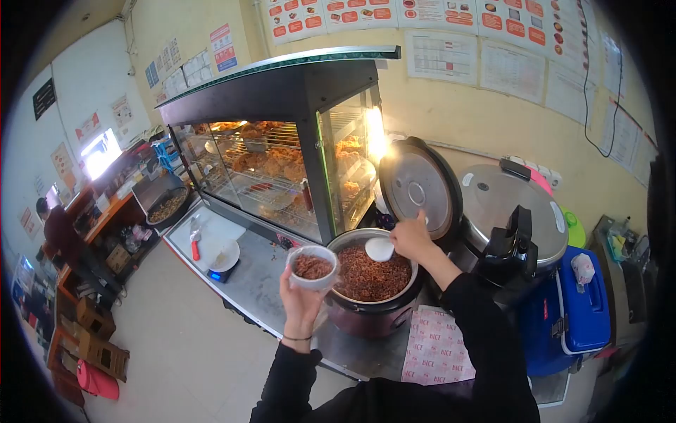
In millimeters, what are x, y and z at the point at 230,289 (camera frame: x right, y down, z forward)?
(-373, 287, 691)

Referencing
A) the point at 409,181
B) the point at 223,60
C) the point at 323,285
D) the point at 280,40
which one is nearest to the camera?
the point at 323,285

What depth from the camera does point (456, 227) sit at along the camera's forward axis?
387 mm

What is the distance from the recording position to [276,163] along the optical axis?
67.1cm

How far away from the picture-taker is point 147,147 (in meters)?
1.82

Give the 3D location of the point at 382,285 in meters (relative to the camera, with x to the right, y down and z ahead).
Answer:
(0.118, 0.178, 0.486)

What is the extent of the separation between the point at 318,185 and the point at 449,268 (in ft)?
1.06

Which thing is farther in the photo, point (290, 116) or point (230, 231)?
point (230, 231)

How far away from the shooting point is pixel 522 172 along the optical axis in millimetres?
460

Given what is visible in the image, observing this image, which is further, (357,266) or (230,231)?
(230,231)

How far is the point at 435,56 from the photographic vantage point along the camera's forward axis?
0.63 metres

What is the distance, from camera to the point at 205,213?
3.407ft

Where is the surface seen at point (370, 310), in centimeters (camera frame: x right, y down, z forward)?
(7.9, 21.2, 42.2)

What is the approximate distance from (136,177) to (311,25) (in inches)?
88.82

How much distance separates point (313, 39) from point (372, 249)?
94.2cm

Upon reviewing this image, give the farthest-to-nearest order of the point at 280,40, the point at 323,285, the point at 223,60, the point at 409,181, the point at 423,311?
the point at 223,60 → the point at 280,40 → the point at 423,311 → the point at 409,181 → the point at 323,285

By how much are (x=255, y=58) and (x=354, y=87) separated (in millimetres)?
796

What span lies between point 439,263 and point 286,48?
44.07 inches

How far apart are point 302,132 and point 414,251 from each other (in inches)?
12.19

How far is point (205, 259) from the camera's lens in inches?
30.94

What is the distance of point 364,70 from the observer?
0.50 m

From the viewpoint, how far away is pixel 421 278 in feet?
1.48

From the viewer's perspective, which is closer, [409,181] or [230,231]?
[409,181]
